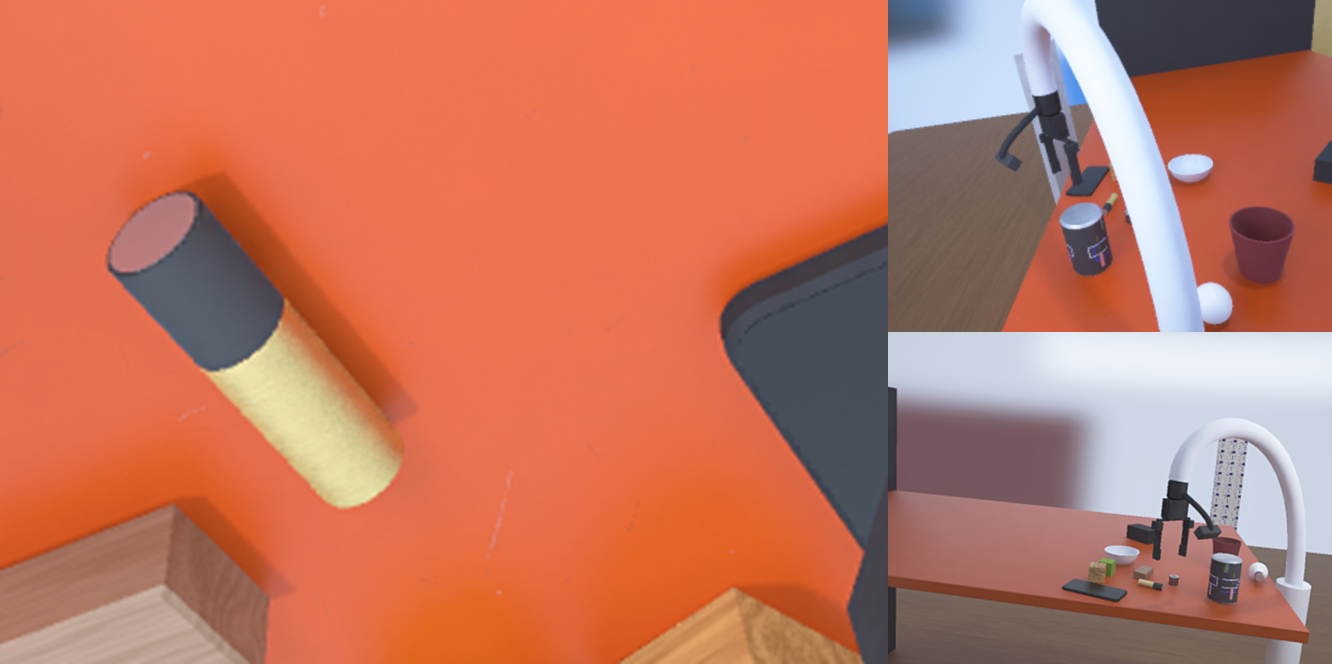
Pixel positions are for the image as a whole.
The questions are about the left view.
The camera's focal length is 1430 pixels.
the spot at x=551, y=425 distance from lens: 274 millimeters
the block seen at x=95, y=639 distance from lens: 278 millimeters
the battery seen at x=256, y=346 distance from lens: 232 millimeters
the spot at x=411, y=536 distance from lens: 295 millimeters
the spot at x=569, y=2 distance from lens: 209 millimeters
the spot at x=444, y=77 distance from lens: 218 millimeters
